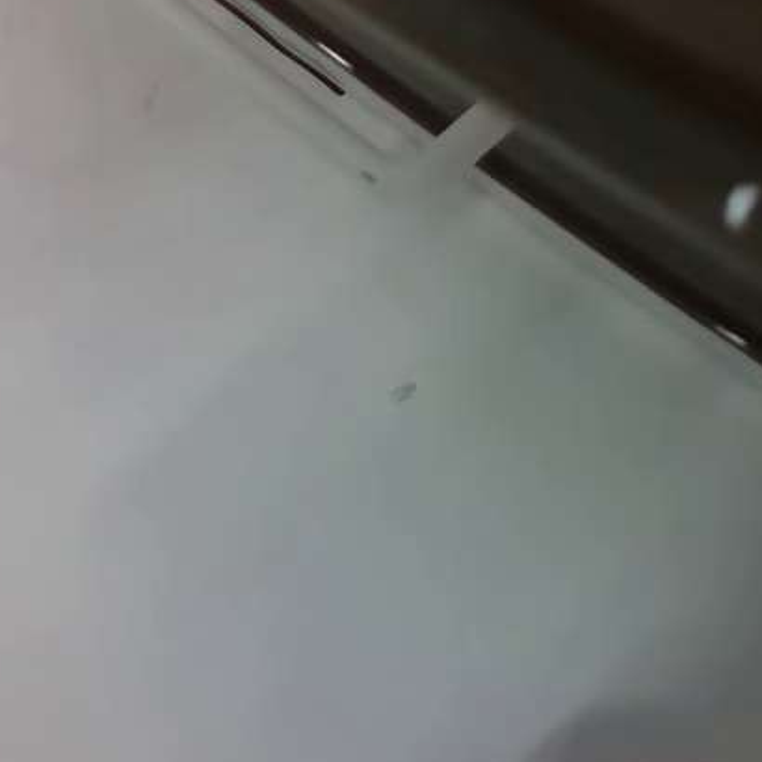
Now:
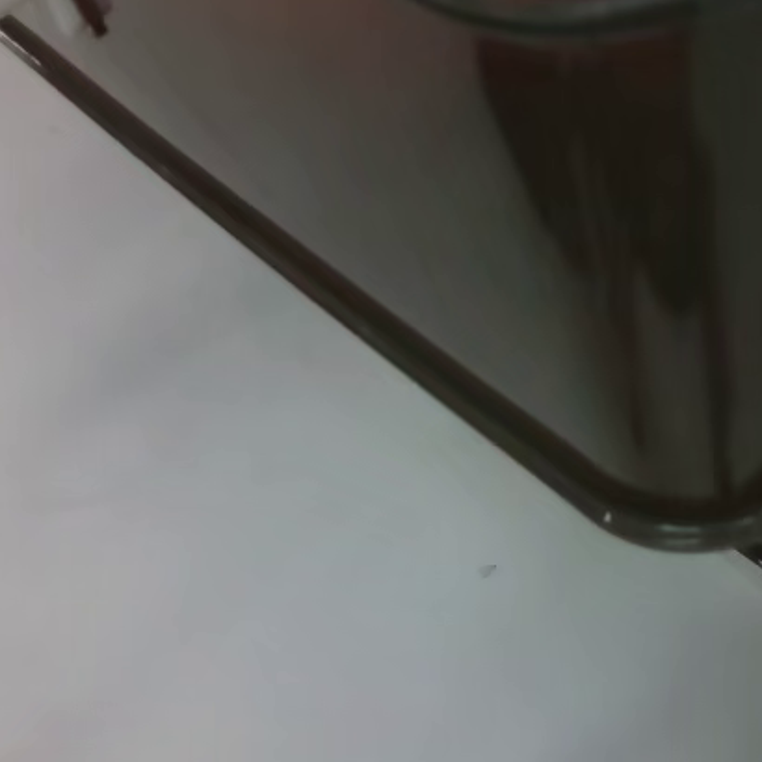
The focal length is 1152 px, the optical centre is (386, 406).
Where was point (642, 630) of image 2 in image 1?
[613, 466]
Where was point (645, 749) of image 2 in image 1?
[620, 624]
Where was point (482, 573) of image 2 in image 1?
[398, 396]
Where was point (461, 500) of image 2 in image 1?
[369, 299]
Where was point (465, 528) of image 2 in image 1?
[375, 336]
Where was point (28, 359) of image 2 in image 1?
out of view
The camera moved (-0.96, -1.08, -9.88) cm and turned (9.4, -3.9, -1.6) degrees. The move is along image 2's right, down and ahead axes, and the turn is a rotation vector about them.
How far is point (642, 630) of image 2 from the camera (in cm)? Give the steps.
In image 1: (613, 466)
Lens distortion: small
Without the rotation = (613, 466) rotated by (-9.4, 3.9, 1.6) degrees = (698, 669)
Parallax in x = 698 − 642 = 56 px
Pixels from centre = 698 − 386 = 312 px
Depth = (focal length × move right − pixels from centre × move ahead) / parallax = (1152 × (-0.96) − 312 × (-9.88)) / 56 = (-1105.92 − (-3082.56)) / 56 = 1976.64 / 56 = 35.3 cm
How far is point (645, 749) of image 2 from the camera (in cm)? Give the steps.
In image 1: (620, 624)
Lens distortion: small
Without the rotation = (620, 624) rotated by (-9.4, 3.9, 1.6) degrees = (707, 842)
Parallax in y = 842 − 749 = 93 px
Pixels from centre = 842 − 406 = 436 px
Depth = (focal length × move down − pixels from centre × move ahead) / parallax = (1152 × (-1.08) − 436 × (-9.88)) / 93 = (-1244.16 − (-4307.68)) / 93 = 3063.52 / 93 = 32.9 cm
